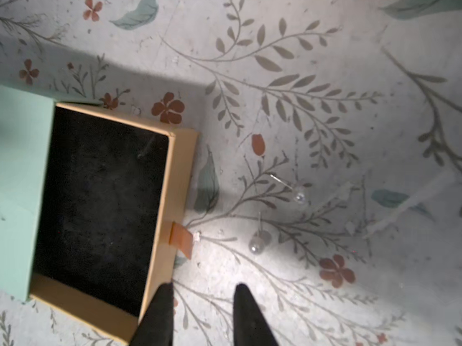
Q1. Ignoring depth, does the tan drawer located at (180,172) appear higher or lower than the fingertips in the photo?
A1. Higher.

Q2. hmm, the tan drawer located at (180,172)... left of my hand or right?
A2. Left.

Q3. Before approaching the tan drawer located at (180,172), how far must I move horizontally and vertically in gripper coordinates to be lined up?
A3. 12 millimeters to the left / 21 millimeters up.

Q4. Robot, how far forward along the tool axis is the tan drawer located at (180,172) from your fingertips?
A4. Around 42 millimeters.

